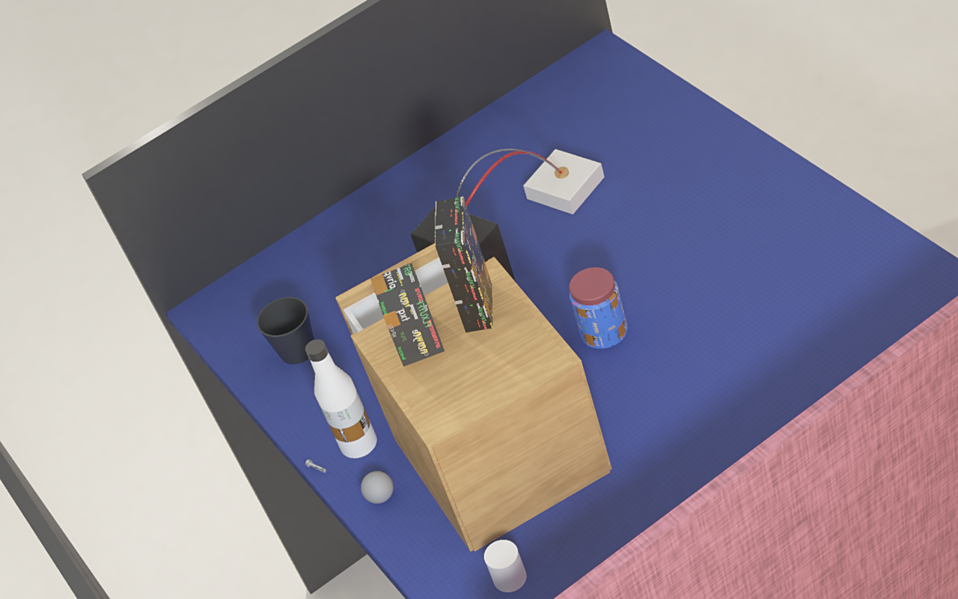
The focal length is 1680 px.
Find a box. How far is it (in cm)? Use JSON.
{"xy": [463, 264], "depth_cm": 230.7}
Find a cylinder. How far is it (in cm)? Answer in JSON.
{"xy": [505, 566], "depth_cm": 234.8}
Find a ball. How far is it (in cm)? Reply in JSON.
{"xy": [376, 487], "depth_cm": 252.0}
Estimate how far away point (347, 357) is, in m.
2.779
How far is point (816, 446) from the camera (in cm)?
215.2
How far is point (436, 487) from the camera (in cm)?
243.2
